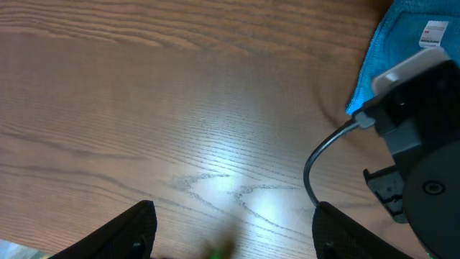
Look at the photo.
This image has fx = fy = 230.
[request] Tell me which way the tag should move sideways to be centred in the frame.
[reply] Left.
[request] would moving the gripper left put more distance between it and the blue cloth located at (393, 46)? Yes or no?
[reply] Yes.
[request] Would a 500 millimetres advance along the gripper axis leave the fingertips short of the level of the blue cloth located at (393, 46)? Yes or no?
[reply] No.
[request] Would the gripper's fingertips pass the tag on a forward move of 90 millimetres? Yes or no?
[reply] No.
